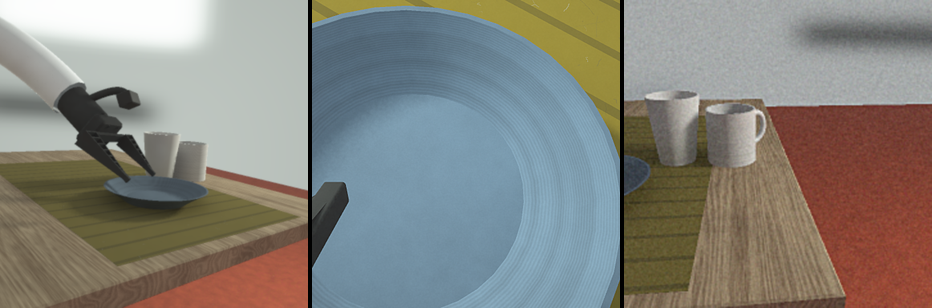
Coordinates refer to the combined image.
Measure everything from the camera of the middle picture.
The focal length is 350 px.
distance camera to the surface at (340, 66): 17.5 centimetres.
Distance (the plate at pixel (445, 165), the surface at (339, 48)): 7.8 centimetres.
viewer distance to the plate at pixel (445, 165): 16.8 centimetres.
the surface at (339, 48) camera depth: 17.4 centimetres.
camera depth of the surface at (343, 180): 16.2 centimetres.
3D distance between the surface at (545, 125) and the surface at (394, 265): 9.5 centimetres.
